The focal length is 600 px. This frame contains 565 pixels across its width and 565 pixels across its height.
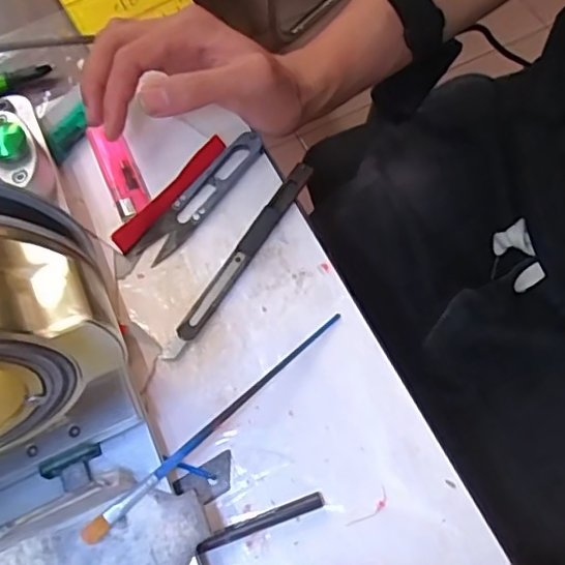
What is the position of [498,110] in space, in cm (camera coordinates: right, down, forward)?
(16.2, -12.9, 44.9)

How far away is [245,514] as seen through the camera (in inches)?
11.46

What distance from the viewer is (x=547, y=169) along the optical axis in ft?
1.352

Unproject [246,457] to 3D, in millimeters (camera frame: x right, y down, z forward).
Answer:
(-18, 89, 304)

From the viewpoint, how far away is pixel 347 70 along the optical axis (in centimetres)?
36.5

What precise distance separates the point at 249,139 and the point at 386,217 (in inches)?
5.74

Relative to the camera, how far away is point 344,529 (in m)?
0.285

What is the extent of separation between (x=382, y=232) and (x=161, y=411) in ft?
0.775

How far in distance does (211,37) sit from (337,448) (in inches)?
9.13

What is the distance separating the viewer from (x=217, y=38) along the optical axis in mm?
332

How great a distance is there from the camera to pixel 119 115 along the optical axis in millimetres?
341

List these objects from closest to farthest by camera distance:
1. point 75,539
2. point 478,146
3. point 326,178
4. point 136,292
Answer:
point 75,539 < point 136,292 < point 478,146 < point 326,178

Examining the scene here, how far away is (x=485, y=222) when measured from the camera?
0.461m

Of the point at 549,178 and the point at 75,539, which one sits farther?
the point at 549,178

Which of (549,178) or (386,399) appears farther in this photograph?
(549,178)

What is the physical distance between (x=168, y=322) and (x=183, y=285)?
24 mm

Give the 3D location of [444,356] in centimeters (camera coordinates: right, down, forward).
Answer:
(11.4, 5.2, 42.1)

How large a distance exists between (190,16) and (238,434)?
0.228m

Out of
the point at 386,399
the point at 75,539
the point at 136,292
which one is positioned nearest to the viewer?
the point at 75,539

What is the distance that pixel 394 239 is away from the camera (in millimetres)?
471

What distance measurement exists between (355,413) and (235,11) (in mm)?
1310

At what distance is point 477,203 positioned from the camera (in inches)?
18.17

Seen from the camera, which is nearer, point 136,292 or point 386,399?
point 386,399
